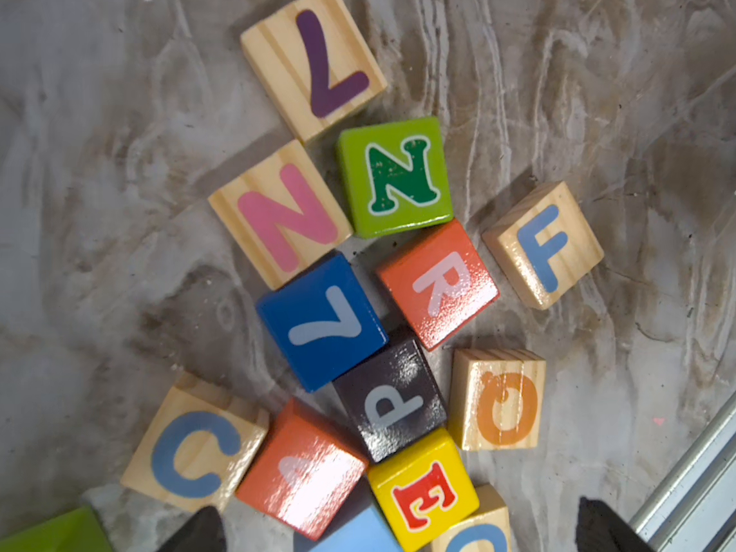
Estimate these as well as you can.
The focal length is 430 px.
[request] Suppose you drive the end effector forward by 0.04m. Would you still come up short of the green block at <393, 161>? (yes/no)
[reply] yes
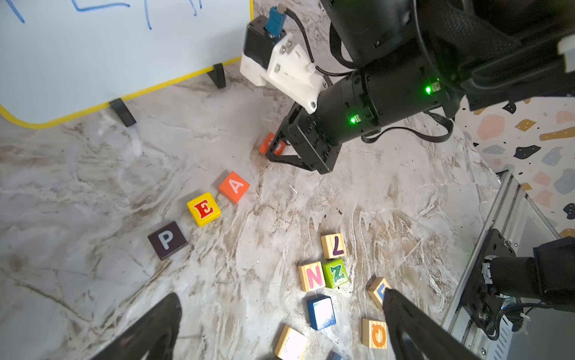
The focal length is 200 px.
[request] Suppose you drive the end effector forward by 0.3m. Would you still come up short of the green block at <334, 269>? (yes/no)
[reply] no
